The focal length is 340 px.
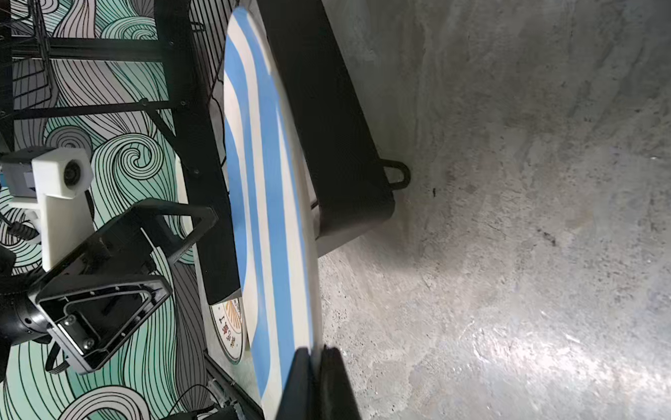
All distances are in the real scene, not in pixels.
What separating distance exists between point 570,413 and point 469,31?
16.4 cm

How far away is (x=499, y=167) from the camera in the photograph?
0.163 metres

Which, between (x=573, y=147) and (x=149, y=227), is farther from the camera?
(x=149, y=227)

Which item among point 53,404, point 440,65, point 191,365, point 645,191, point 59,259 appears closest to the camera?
point 645,191

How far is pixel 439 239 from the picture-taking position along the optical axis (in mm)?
198

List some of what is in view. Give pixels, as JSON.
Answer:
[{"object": "round blue-and-cream striped plate", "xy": [269, 189]}, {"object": "black wire dish rack", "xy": [305, 83]}]

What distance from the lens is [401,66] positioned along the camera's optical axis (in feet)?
0.645

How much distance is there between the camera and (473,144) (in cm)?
17.1

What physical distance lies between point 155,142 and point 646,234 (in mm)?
912

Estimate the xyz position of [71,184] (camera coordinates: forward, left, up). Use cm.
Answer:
(25.1, 20.8, 1.9)

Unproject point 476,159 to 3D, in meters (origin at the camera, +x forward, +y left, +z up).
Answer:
(0.172, -0.069, 0.024)

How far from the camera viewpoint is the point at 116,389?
2.492 ft

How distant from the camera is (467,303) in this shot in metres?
0.191

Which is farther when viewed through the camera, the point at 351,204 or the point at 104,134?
the point at 104,134

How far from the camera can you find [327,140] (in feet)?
0.588

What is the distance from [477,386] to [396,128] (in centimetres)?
13.8

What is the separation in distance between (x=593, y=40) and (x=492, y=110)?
4.3 cm

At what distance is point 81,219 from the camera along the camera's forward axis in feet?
0.901
